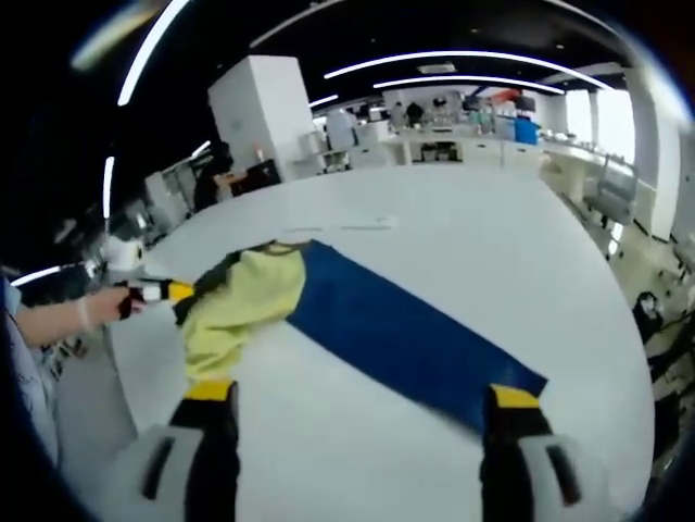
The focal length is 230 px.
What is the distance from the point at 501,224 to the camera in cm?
38.0

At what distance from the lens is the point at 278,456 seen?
0.157 metres

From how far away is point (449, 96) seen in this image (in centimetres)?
386.2

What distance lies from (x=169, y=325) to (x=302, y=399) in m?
0.390

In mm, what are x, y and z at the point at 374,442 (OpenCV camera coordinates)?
(13, 135, 156)

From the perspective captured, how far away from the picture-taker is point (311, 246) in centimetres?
44.7

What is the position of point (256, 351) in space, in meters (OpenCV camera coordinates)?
(-0.132, 0.092, 0.267)

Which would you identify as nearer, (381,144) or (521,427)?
(521,427)

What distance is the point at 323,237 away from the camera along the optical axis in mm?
486

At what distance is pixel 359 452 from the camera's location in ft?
0.495

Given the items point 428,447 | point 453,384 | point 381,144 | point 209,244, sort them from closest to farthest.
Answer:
1. point 428,447
2. point 453,384
3. point 209,244
4. point 381,144

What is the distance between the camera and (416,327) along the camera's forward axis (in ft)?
0.820

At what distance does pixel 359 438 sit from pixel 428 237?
340 mm

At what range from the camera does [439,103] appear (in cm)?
406.8

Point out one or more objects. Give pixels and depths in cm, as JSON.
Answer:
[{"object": "dark blue rectangular template", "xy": [407, 337], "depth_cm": 24.3}]

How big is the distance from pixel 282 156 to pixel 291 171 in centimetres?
24.7

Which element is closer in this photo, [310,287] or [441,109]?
[310,287]

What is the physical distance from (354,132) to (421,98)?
4.046 m
